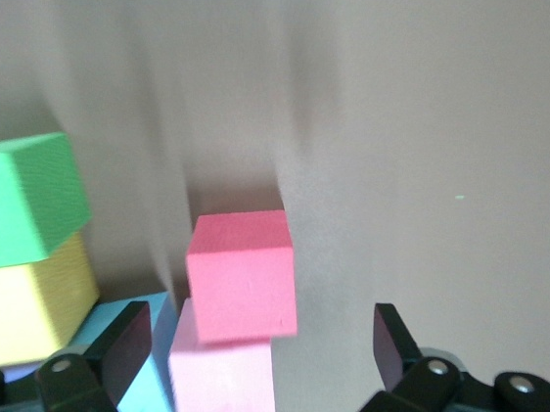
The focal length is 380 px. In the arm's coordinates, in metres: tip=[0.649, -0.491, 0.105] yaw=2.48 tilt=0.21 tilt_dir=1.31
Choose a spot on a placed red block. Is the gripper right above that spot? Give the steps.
Placed red block: pixel (241, 276)
Spot straight below the gripper: (260, 282)
Offset right in the picture ≈ -0.010 m
Offset up in the picture ≈ 0.005 m
Picture right, in the arm's axes = (cos(yaw), sin(yaw)) = (cos(2.48), sin(2.48)) = (-0.789, 0.614)
Picture up, in the arm's axes = (-sin(yaw), cos(yaw)) = (-0.614, -0.789)
Move = offset right × picture right + offset up × picture up = -0.010 × (-0.789, 0.614) + 0.005 × (-0.614, -0.789) = (0.005, -0.010) m
Target = tip + move = (0.649, -0.491) + (0.005, -0.010) = (0.654, -0.501) m
Length of the move = √(0.005² + (-0.010)²) = 0.011 m
Lined up (within 0.02 m)? 0.011 < 0.02, so yes
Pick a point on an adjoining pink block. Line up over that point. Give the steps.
Adjoining pink block: pixel (222, 374)
Spot straight below the gripper: (260, 282)
Offset right in the picture ≈ -0.025 m
Offset up in the picture ≈ -0.060 m
Picture right, in the arm's axes = (cos(yaw), sin(yaw)) = (cos(2.48), sin(2.48)) = (-0.789, 0.614)
Picture up, in the arm's axes = (-sin(yaw), cos(yaw)) = (-0.614, -0.789)
Move = offset right × picture right + offset up × picture up = -0.025 × (-0.789, 0.614) + (-0.060) × (-0.614, -0.789) = (0.057, 0.032) m
Target = tip + move = (0.649, -0.491) + (0.057, 0.032) = (0.706, -0.459) m
Length of the move = √(0.057² + 0.032²) = 0.065 m
Lined up before the move (within 0.02 m)? 0.065 ≥ 0.02, so no
